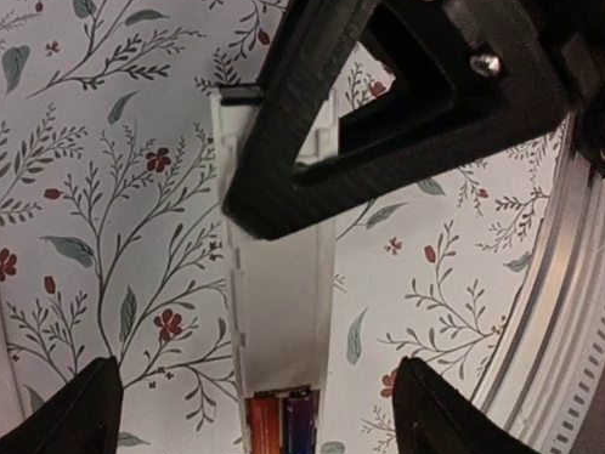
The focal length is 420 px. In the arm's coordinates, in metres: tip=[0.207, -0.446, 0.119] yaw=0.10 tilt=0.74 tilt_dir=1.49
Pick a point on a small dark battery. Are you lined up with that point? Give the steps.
Small dark battery: pixel (299, 414)
Where the gripper would land if lowered vertically: (246, 370)
Gap right in the image ≈ 0.019 m
Gap up in the image ≈ -0.019 m
Image right, in the arm's axes = (cos(yaw), sin(yaw)) = (cos(0.10), sin(0.10)) = (0.995, 0.100)
Image up, in the arm's axes = (-sin(yaw), cos(yaw)) = (-0.100, 0.995)
Move = gap right · image right + gap up · image up = 0.019 · (0.995, 0.100) + (-0.019) · (-0.100, 0.995) = (0.021, -0.017) m
Target = tip + move = (0.207, -0.446) + (0.021, -0.017) = (0.228, -0.463) m
Distance to move = √(0.021² + (-0.017)²) = 0.027 m
Lined up (within 0.02 m)? 0.027 ≥ 0.02, so no
